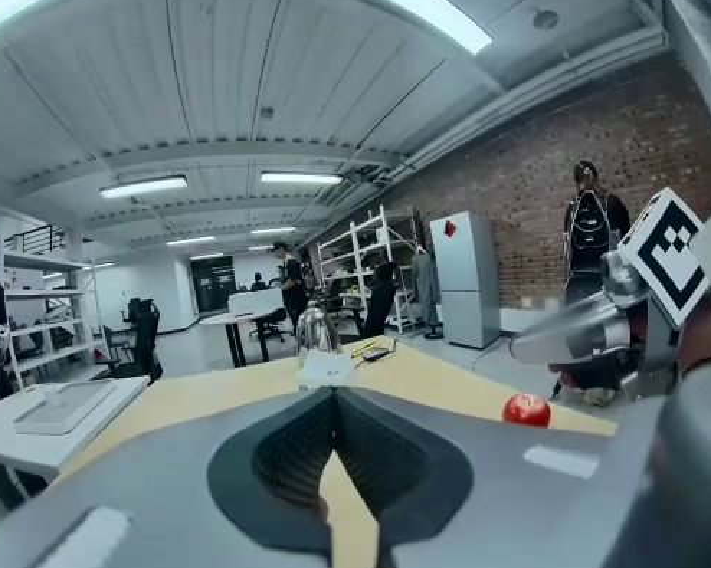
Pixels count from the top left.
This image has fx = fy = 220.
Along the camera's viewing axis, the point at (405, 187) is 11 ft out.
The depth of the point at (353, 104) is 6 ft.
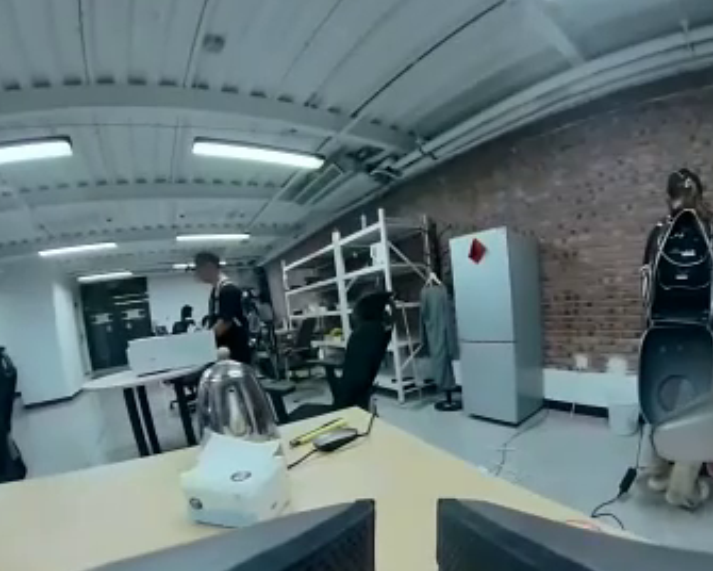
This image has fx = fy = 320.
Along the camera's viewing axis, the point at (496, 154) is 9 ft out.
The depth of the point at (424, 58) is 7 ft.
